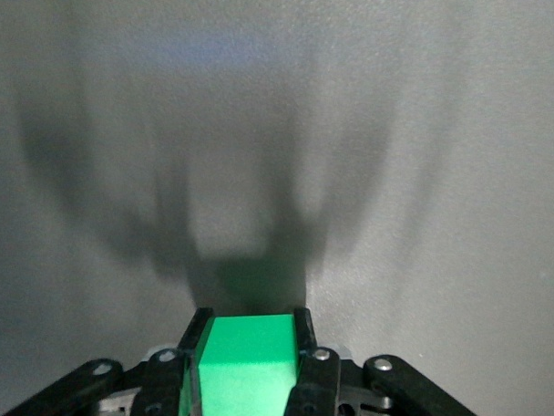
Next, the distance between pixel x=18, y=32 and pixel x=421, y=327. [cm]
20.4
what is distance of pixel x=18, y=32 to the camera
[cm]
12.3
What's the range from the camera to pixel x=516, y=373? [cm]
18.0
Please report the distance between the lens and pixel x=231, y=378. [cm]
12.0
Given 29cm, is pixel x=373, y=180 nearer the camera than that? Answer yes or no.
yes
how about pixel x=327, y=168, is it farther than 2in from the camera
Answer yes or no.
yes
